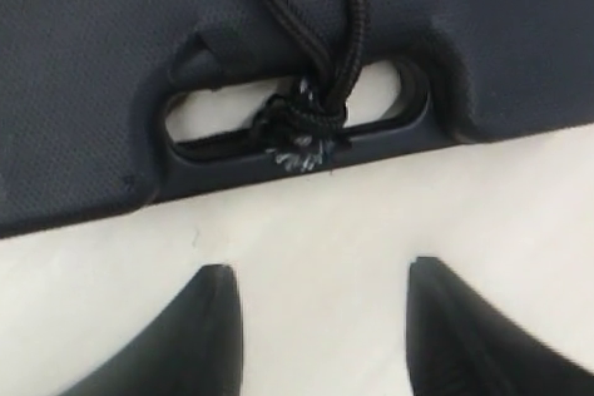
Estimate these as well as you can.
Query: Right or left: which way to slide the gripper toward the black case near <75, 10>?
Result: Left
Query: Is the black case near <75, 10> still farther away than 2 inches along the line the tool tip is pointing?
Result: Yes
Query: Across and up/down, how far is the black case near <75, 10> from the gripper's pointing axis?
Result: Left: 3.0 inches / up: 2.0 inches
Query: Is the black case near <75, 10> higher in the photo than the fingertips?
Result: Yes
